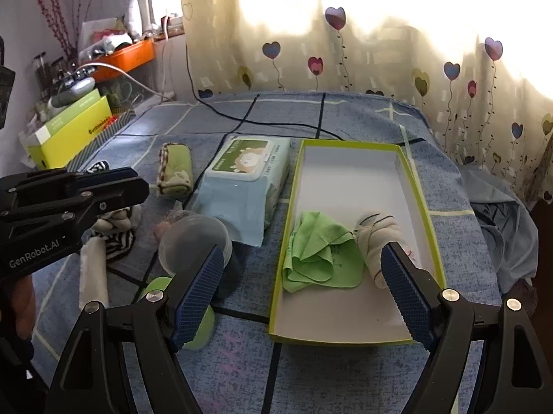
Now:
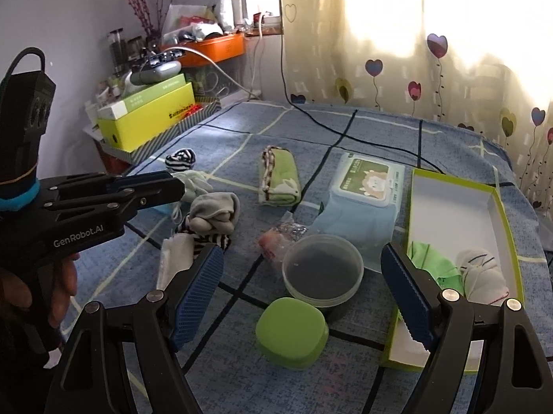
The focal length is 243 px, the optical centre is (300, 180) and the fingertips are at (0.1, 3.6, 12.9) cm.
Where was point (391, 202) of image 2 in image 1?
[263, 175]
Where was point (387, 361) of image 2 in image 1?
[271, 335]
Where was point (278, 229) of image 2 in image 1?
[166, 218]
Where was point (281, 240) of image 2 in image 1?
[167, 228]
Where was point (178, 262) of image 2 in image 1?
[92, 263]
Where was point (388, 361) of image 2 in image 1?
[272, 335]
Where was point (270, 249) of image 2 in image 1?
[160, 238]
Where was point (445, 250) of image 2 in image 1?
[337, 216]
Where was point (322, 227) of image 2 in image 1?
[198, 210]
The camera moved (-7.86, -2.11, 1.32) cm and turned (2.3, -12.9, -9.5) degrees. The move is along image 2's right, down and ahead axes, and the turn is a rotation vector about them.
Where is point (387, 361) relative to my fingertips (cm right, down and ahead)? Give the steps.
Same point in image 1: (271, 335)
Lens distortion: too large to triangulate
Estimated depth ~ 14.9 cm
Right of the camera ~ 7.1 cm
Down from the camera ~ 14.8 cm
Offset = (right, down, depth) - fingertips = (7.1, 14.8, 14.9) - (0.1, 3.6, 12.9) = (7.0, 11.2, 2.0) cm
Would closing now pinch that exact spot? no
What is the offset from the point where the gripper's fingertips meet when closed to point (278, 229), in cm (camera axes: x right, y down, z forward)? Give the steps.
Same point in image 1: (166, 218)
Lens distortion: too large to triangulate
Estimated depth ~ 26.4 cm
Right of the camera = (x - centre x) * depth / focal length = (278 - 300) * 26.4 / 243 = -2.4 cm
Down from the camera = (y - centre y) * depth / focal length = (229 - 180) * 26.4 / 243 = 5.3 cm
Offset = (right, down, depth) - fingertips = (-2.4, 5.3, 26.4) - (0.1, 3.6, 12.9) = (-2.5, 1.7, 13.5) cm
Would closing now pinch that exact spot? no
